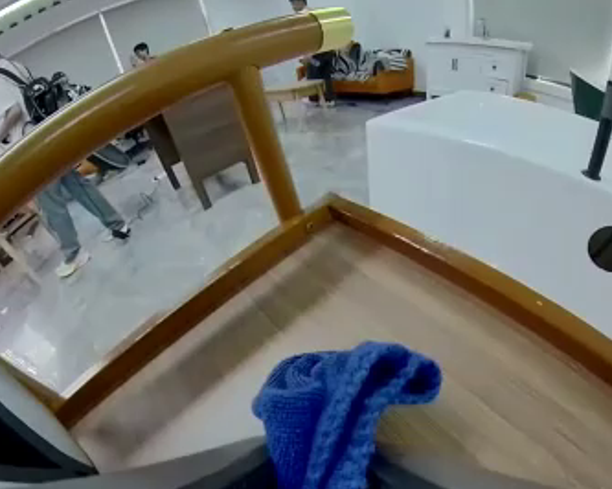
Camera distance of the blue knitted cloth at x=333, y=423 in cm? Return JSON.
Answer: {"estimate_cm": 6.9}
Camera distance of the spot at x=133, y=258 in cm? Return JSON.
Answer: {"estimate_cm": 161.7}
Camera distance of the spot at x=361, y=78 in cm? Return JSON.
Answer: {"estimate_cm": 334.1}
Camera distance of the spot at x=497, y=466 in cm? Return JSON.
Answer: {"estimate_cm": 7.3}
